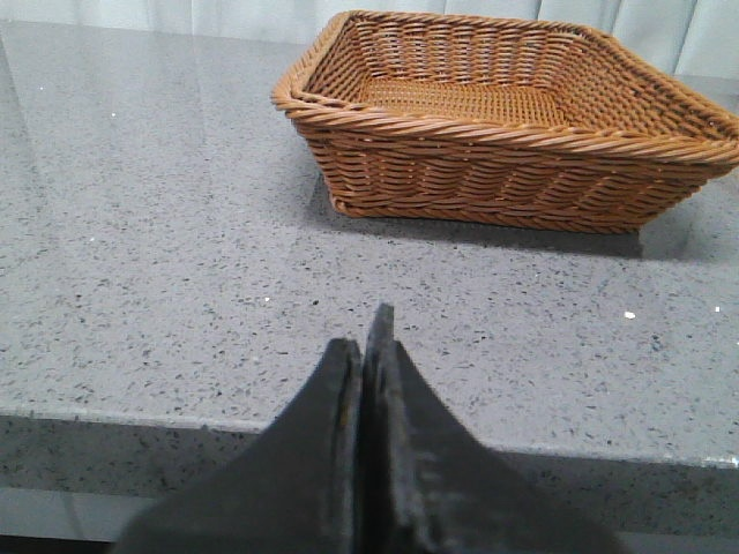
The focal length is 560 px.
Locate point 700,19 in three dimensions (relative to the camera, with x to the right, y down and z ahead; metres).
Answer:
(0.410, -0.289, 0.708)

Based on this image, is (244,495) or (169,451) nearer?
(244,495)

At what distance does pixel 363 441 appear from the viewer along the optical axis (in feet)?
0.338

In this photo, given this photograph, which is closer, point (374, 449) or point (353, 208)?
point (374, 449)

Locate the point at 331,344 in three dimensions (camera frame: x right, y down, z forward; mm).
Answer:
(-8, 19, 118)

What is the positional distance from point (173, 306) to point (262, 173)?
145 mm

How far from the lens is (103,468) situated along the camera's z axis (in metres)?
0.190

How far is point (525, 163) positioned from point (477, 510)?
0.226 metres

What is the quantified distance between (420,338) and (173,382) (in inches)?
3.69

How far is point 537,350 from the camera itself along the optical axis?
225 mm

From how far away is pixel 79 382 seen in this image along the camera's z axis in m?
0.195

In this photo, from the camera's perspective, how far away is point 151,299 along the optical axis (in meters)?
0.238

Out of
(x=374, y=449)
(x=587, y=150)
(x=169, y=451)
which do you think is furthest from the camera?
(x=587, y=150)

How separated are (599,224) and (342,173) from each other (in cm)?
14.2

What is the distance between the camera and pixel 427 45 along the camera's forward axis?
1.793 feet

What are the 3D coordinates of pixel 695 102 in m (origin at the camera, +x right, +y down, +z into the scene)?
(0.186, -0.086, 0.327)

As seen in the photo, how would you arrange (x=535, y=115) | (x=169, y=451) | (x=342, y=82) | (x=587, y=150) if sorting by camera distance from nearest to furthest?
(x=169, y=451) → (x=587, y=150) → (x=342, y=82) → (x=535, y=115)

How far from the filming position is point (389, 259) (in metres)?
0.279

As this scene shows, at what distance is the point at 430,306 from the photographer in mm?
246

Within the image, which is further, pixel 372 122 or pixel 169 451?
pixel 372 122

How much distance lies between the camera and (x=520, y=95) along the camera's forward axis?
53.3 centimetres

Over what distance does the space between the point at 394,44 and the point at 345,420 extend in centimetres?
51.0
